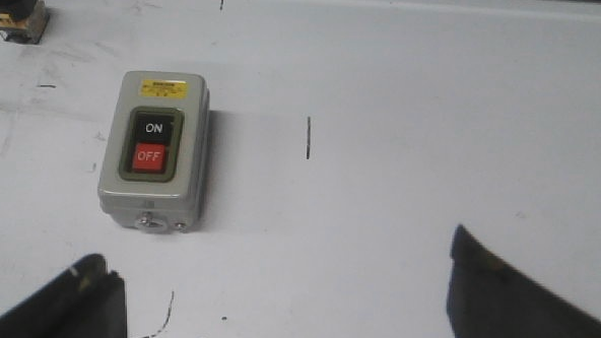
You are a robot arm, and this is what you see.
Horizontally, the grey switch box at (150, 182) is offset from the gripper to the left.
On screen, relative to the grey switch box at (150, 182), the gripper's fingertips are lower.
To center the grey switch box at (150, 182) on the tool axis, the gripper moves 7.8 cm to the left and 5.2 cm down.
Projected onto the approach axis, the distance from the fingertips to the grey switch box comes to 17.5 cm.
